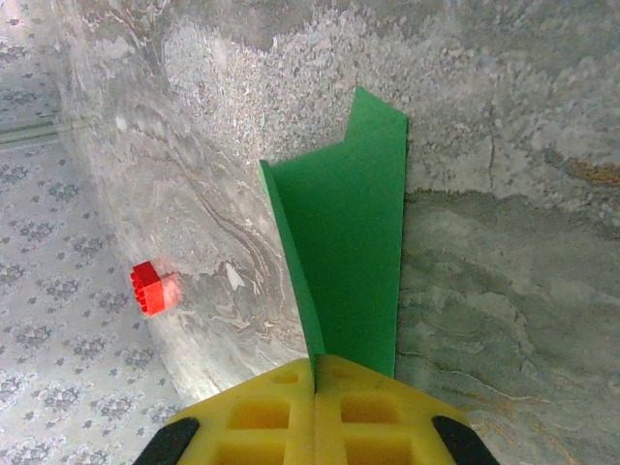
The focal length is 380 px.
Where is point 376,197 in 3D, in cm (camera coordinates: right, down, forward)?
(1.9, -1.0, 11.0)

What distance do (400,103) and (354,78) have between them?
0.017m

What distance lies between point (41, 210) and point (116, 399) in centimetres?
36.3

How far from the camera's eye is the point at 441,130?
0.088 m

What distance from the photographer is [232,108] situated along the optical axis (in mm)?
160

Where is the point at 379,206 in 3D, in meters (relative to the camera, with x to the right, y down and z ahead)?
(0.020, -0.008, 0.110)

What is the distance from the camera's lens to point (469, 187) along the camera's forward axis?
87 millimetres

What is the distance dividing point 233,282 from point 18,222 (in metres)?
0.628

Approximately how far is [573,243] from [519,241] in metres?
0.010

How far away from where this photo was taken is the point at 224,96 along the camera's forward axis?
0.527 ft

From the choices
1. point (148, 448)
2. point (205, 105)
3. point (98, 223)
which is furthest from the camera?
point (98, 223)

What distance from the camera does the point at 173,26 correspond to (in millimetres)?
174

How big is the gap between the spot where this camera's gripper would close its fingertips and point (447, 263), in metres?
0.045

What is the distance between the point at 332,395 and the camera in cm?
7.1

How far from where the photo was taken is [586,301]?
0.076 m

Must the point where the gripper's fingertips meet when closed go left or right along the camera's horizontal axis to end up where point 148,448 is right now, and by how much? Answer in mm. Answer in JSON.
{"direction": "left", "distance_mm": 26}

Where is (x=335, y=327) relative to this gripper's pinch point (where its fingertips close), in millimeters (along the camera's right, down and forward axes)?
(8, -1, 46)

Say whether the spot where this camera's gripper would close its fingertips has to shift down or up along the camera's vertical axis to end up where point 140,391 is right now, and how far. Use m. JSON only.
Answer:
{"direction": "down", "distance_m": 0.250}

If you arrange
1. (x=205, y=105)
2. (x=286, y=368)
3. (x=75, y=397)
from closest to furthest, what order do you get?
(x=286, y=368) → (x=205, y=105) → (x=75, y=397)

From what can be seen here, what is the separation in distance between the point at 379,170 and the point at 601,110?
52 mm

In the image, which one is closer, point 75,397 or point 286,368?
point 286,368

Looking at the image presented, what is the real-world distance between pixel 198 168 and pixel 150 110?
0.211 feet

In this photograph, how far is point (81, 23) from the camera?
29.5cm

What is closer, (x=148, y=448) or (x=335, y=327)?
(x=148, y=448)

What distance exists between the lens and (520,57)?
70mm

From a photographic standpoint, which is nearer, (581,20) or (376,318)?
(581,20)

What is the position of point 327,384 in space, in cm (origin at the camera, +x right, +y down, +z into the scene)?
(0.3, 3.0, 7.6)
